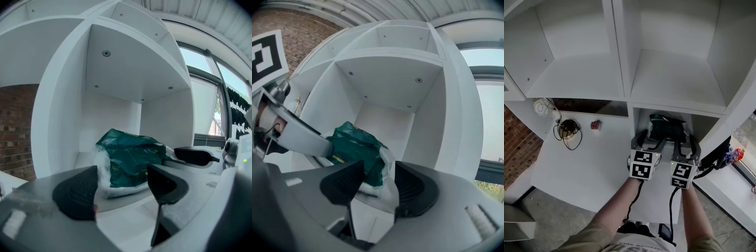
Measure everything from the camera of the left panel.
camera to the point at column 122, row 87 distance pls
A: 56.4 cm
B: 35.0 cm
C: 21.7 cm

C

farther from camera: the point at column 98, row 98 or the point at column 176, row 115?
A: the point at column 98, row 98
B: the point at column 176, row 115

A

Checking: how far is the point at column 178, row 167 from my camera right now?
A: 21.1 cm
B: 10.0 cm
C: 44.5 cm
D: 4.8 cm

B

